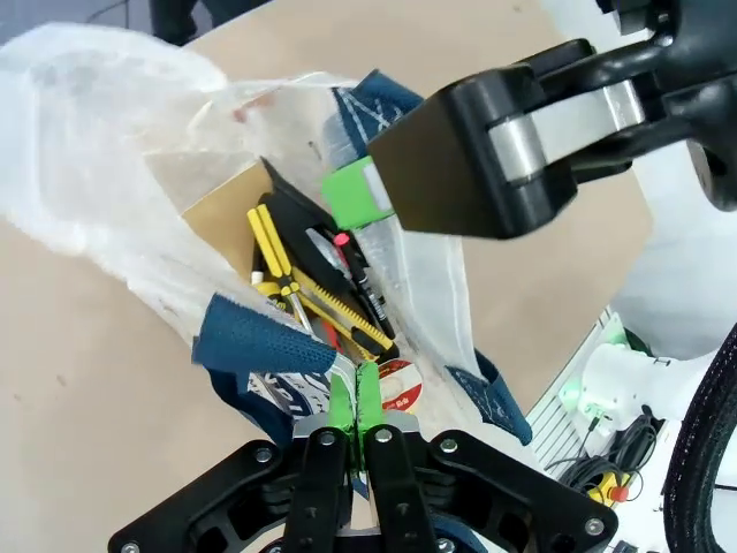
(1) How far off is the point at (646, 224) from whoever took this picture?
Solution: It's 24.3 inches away.
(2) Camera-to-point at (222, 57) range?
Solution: It's about 14.2 inches away.
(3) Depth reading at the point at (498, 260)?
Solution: Estimated at 19.3 inches.
